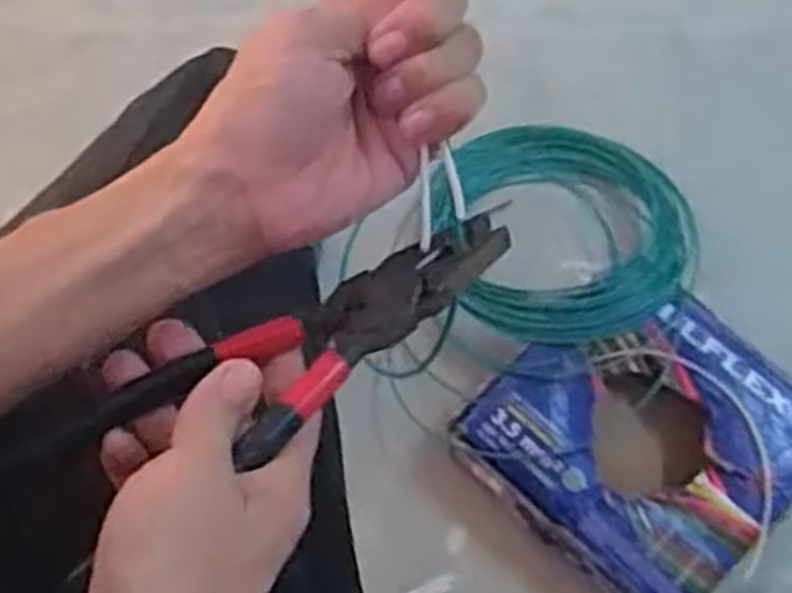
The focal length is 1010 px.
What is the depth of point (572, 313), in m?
1.046
